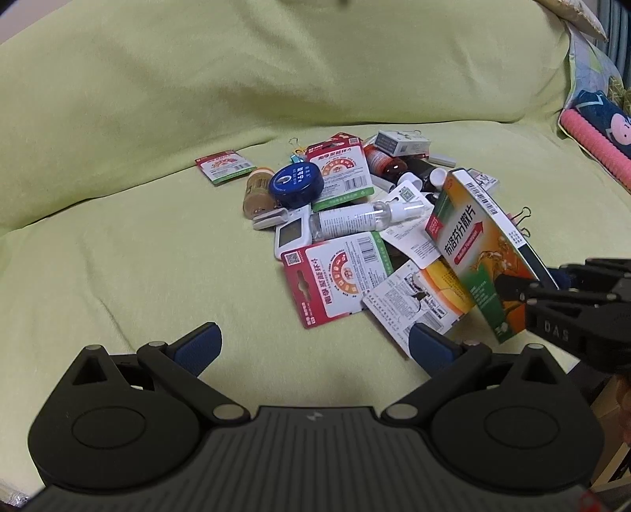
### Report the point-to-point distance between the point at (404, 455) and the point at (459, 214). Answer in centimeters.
Best guess: 21.5 centimetres.

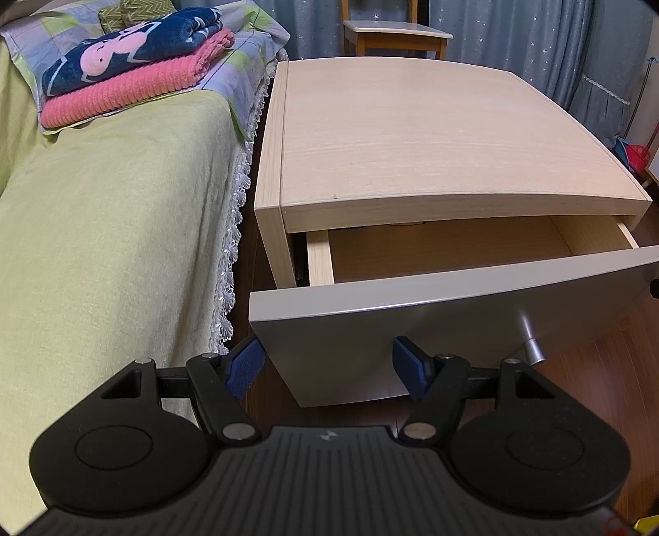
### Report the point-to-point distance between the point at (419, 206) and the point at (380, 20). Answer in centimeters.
Best guess: 137.2 centimetres.

